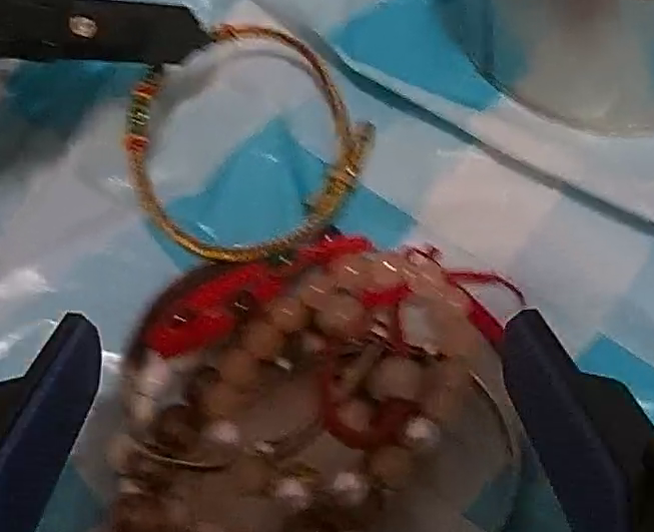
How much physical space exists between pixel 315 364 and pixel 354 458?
2.2cm

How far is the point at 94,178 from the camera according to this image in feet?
0.56

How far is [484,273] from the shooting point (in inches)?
5.84

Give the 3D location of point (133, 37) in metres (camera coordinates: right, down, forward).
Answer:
(-0.055, -0.063, 0.159)

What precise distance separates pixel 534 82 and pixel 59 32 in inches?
4.98

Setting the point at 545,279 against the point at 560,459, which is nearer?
the point at 560,459

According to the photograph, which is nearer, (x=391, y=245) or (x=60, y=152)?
(x=391, y=245)

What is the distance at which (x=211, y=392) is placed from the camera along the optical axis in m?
0.14

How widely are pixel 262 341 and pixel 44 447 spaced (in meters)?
0.06

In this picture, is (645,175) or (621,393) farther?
(645,175)

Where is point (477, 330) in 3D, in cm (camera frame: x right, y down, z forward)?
(3.5, 1.6, 14.1)

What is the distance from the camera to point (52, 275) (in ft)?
0.51

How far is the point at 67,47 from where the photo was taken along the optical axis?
0.14m

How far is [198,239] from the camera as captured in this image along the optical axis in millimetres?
163

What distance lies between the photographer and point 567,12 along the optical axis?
0.13m

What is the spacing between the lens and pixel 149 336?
147mm

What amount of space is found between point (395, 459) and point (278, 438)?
2.5cm
